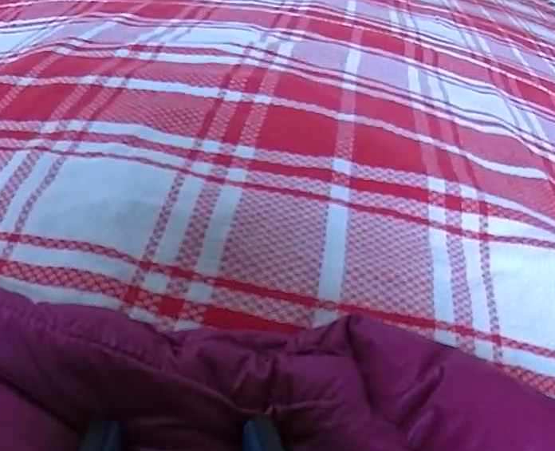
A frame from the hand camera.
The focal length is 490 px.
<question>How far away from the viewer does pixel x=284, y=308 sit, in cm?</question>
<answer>13.9 centimetres</answer>
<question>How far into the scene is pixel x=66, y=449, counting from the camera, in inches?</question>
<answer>3.8 inches</answer>
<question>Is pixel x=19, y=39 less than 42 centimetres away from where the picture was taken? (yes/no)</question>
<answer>yes</answer>
